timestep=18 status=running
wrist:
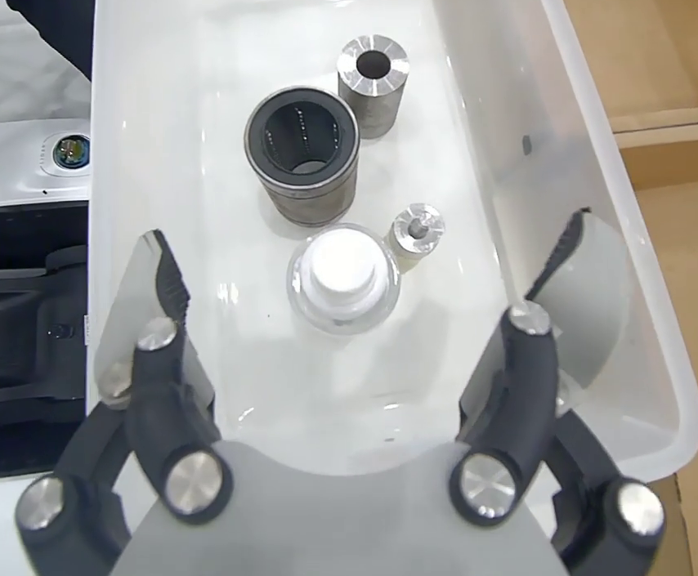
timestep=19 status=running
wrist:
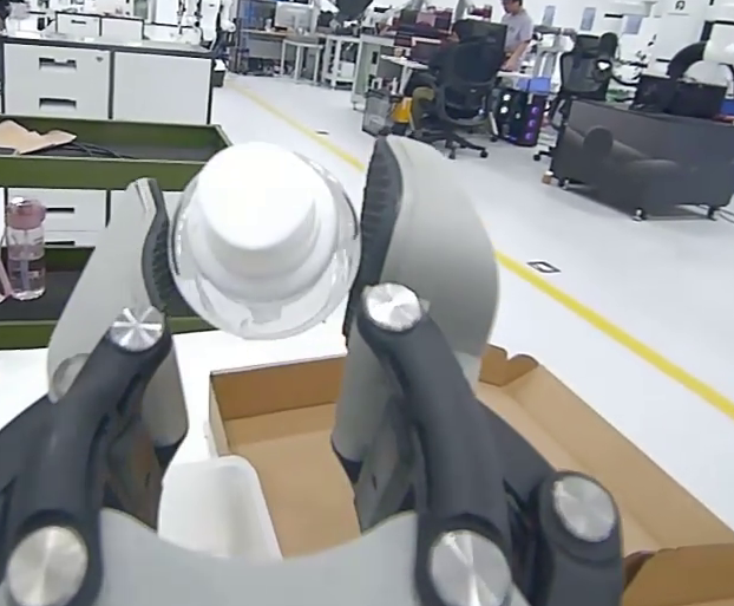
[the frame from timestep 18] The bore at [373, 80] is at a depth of 18.6 cm.
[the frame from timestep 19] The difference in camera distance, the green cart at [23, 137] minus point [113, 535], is 93.9 cm.
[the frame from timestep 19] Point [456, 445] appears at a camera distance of 7.9 cm.
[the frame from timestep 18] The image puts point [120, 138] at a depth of 15.3 cm.
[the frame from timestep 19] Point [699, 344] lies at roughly 228.2 cm from the camera.
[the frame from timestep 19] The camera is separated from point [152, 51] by 167.6 cm.
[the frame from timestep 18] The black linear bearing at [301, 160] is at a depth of 22.7 cm.
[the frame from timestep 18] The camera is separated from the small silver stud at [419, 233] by 18.6 cm.
